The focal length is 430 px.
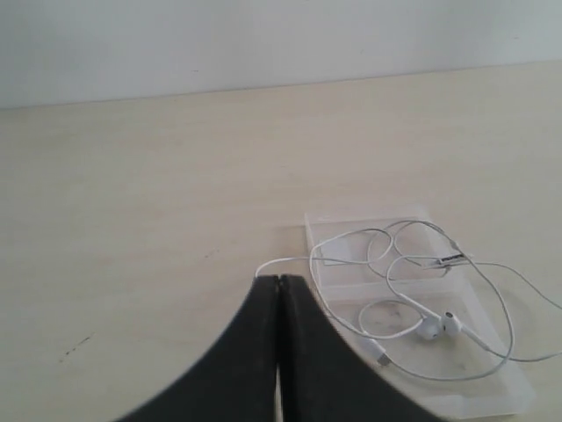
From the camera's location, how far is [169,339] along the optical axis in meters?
0.31

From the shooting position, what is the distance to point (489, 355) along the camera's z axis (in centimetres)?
28.7

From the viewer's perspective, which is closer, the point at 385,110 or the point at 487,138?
the point at 487,138

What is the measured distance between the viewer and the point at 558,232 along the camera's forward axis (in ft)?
1.24

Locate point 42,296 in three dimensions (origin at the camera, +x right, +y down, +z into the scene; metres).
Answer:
(-0.189, 0.084, 0.349)

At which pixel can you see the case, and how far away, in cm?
[478,394], 26.6 cm

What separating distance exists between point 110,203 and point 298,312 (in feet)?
1.30

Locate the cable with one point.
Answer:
(436, 324)

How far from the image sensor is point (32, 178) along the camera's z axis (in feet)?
1.61

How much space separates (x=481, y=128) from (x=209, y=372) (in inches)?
21.38

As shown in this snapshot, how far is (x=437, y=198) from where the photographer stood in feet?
1.40

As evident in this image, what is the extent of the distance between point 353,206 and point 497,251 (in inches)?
5.09

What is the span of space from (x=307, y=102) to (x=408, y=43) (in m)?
0.19

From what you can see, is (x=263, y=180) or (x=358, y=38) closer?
(x=263, y=180)

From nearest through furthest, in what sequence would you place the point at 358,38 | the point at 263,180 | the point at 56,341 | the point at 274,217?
1. the point at 56,341
2. the point at 274,217
3. the point at 263,180
4. the point at 358,38

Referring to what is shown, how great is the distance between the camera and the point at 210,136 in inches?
21.85

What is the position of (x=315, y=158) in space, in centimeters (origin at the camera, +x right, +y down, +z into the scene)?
(4.2, -3.8, 49.9)

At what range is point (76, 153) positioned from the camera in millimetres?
535

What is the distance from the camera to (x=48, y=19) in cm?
57.0
